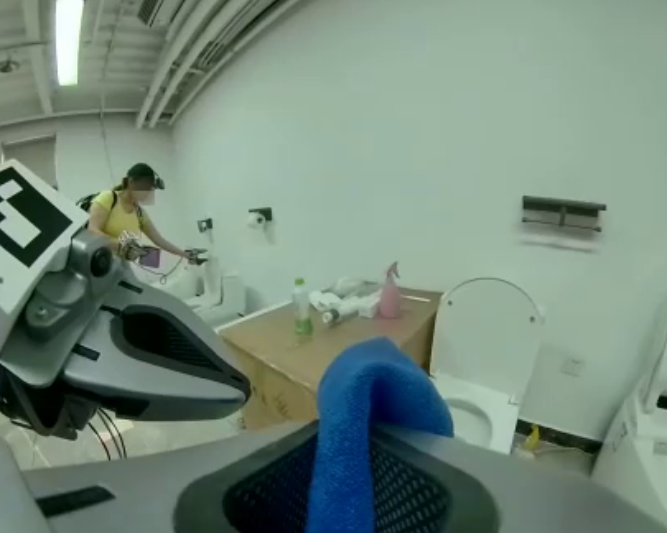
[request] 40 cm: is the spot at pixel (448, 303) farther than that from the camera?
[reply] yes
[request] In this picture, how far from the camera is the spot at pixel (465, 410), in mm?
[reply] It's 768 mm away.
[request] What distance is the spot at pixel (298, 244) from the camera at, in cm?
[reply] It's roughly 173.7 cm from the lens.
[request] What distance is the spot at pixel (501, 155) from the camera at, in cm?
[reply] I'd estimate 86.8 cm.
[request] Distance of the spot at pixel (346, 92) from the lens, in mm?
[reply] The depth is 1271 mm.
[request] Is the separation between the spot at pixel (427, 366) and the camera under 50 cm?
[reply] no
